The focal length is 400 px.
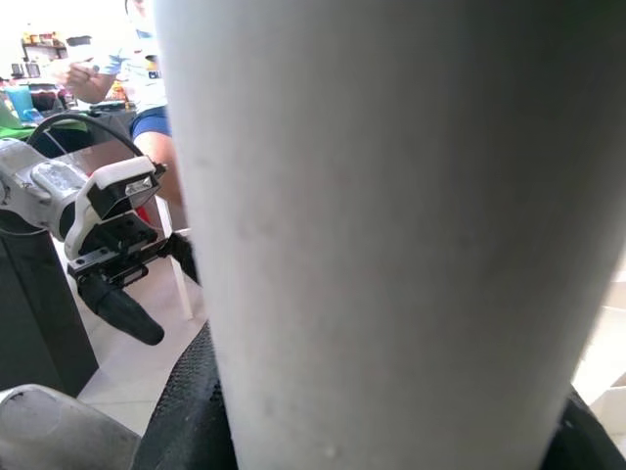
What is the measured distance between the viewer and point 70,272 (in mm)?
296

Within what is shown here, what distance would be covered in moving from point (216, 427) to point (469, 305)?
4.3cm

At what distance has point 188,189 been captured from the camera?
0.057 meters

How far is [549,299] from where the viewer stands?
51 mm

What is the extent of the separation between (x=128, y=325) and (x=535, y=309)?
30.5cm

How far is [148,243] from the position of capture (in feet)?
1.104

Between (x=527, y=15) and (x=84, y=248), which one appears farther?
(x=84, y=248)

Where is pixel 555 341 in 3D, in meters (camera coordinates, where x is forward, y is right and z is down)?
(0.054, 0.033, 0.015)

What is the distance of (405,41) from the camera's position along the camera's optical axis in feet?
0.132

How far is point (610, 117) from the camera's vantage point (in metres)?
0.043

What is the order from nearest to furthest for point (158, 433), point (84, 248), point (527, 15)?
1. point (527, 15)
2. point (158, 433)
3. point (84, 248)

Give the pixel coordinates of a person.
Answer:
(136,69)

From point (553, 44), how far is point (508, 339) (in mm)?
35

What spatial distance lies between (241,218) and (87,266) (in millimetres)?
294

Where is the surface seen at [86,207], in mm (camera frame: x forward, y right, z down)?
(289, -168, -19)

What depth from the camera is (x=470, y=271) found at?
1.87 inches

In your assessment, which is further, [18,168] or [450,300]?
[18,168]

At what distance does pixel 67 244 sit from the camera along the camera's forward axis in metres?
0.308
